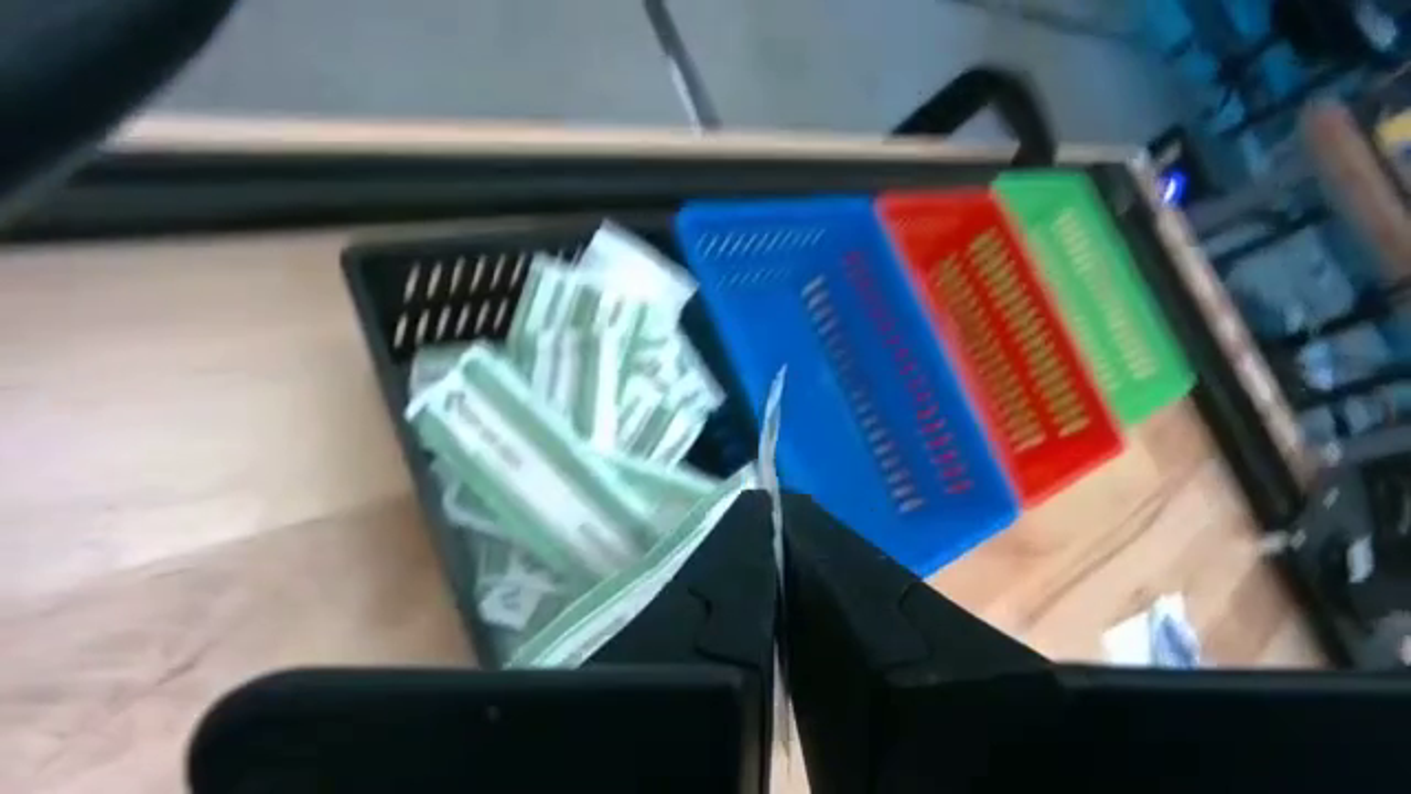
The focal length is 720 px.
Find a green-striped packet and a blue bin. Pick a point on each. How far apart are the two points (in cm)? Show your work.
Green-striped packet: pixel (556, 497), depth ~ 19.7 cm
Blue bin: pixel (805, 287), depth ~ 34.8 cm
Difference in the image plane ~ 12.1 cm
Depth difference = 34.8 - 19.7 = 15.1 cm
Total distance = sqrt(difference in the image plane**2 + depth difference**2) = sqrt(12.1**2 + 15.1**2) = 19.3 cm
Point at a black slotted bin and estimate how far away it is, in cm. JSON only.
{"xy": [437, 285], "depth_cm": 21.6}
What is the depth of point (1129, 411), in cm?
40.0
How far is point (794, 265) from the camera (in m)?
0.337
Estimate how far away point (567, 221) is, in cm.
28.5
